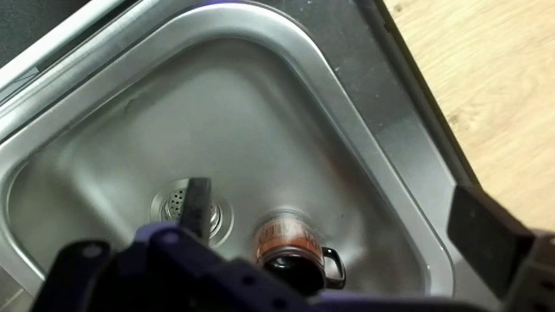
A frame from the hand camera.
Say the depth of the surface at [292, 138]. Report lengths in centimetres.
Around 59.7 cm.
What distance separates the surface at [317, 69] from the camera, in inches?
Estimated at 16.7 in.
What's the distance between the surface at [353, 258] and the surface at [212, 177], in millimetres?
Roughly 242 mm.
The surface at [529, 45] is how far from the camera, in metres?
That's 0.462 m.
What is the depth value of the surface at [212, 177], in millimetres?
604 mm from the camera.
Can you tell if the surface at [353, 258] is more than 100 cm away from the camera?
no
